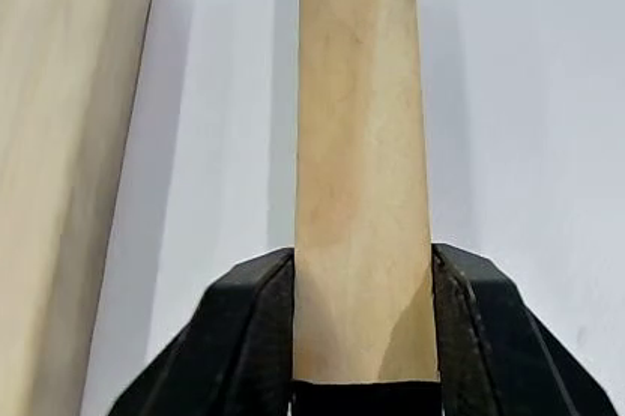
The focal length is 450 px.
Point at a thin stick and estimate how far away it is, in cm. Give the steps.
Pixel: (362, 75)
Edges: (298, 117), (422, 117)
Apparent size = 422 - 298 = 124 px
Actual size ≈ 3.0 cm
Distance from the camera = focal length · actual size / apparent size = 450 · 3.0 / 124 = 10.9 cm
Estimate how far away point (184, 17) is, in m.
0.153
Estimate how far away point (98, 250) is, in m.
0.124
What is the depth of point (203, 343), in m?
0.065
